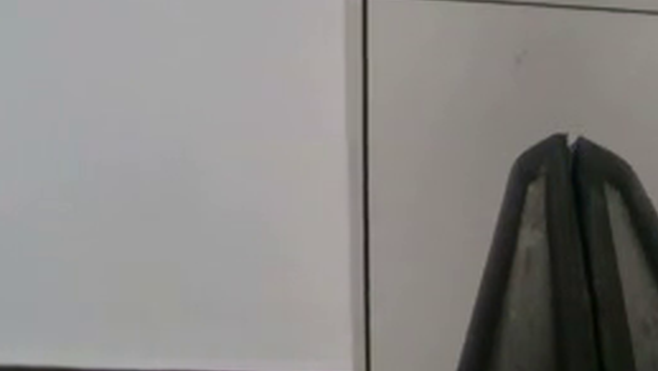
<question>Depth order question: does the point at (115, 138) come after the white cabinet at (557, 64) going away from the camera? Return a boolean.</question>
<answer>true</answer>
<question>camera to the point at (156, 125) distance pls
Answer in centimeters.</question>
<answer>82.3 cm</answer>
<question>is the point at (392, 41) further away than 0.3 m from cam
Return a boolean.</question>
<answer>true</answer>
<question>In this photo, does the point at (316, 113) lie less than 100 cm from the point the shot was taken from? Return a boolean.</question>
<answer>true</answer>
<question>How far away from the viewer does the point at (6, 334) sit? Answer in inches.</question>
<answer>40.8 in</answer>
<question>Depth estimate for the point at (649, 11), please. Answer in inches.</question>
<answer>15.6 in</answer>
